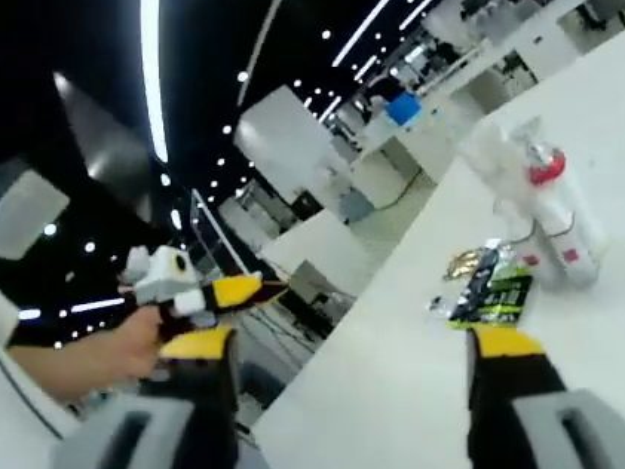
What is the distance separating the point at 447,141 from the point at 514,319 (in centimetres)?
269.0

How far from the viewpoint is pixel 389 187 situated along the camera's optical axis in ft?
12.467

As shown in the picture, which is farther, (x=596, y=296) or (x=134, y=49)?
(x=134, y=49)

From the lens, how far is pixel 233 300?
12.13 inches

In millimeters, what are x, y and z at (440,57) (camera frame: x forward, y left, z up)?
(4349, -2134, 3008)

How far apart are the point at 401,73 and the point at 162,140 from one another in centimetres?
372.4

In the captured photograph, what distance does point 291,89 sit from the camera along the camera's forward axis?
15.994 feet

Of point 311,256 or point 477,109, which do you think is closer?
point 311,256

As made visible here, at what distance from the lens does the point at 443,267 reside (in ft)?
1.615

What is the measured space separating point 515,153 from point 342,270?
1.980m

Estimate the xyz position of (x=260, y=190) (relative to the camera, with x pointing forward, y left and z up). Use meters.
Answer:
(4.901, 0.837, 0.685)

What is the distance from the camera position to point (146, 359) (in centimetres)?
31.0

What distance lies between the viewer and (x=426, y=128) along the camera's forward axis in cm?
262.8

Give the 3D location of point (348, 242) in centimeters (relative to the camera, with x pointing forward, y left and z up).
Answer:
(223.8, -25.5, -6.0)

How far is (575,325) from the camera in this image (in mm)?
204

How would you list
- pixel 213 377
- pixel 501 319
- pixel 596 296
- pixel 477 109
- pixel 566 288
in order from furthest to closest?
pixel 477 109
pixel 501 319
pixel 566 288
pixel 596 296
pixel 213 377

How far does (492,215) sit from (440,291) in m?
0.166

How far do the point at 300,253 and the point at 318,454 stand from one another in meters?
1.766

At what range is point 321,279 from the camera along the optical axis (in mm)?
2193

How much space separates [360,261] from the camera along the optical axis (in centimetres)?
224.7

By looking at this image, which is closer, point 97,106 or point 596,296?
point 596,296

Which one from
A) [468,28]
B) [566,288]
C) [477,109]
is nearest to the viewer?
[566,288]

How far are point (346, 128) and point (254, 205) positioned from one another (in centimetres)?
190.6
